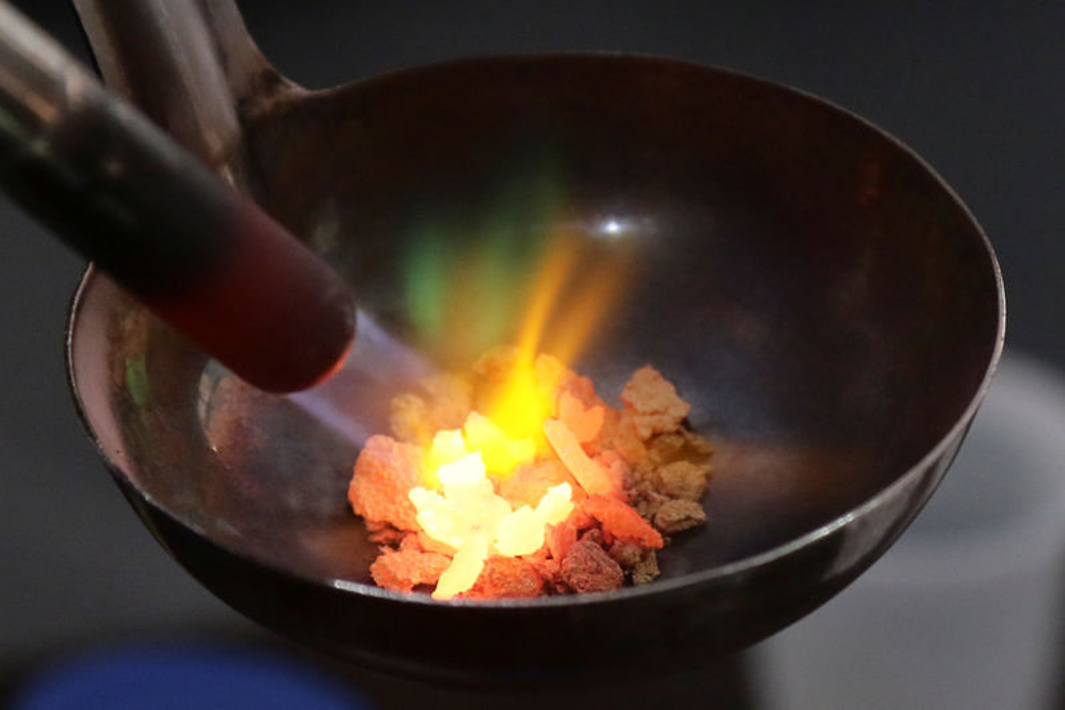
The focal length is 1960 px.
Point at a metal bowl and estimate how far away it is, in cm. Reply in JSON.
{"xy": [714, 303], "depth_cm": 21.4}
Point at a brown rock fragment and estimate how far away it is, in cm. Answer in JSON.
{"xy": [652, 402], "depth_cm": 20.6}
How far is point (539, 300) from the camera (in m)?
0.219
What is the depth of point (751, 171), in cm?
21.1
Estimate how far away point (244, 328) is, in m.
0.175
